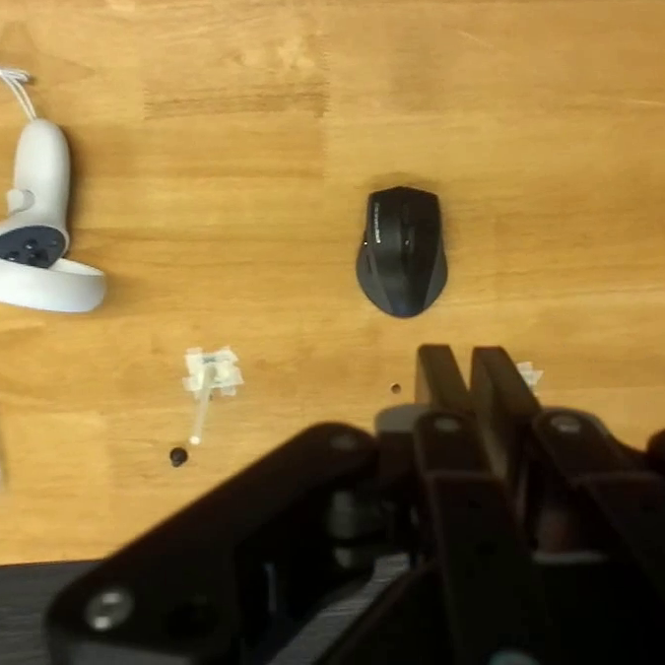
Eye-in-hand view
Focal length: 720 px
> After swapping the mouse near (403, 252) with the white-and-grey handheld controller near (33, 222), is the white-and-grey handheld controller near (33, 222) on the right or left side of the mouse near (403, 252), as seen by the camera?
right
> For an arm entering from the right edge of the camera's view, which of the white-and-grey handheld controller near (33, 222) or the mouse near (403, 252) is first in line?
the mouse
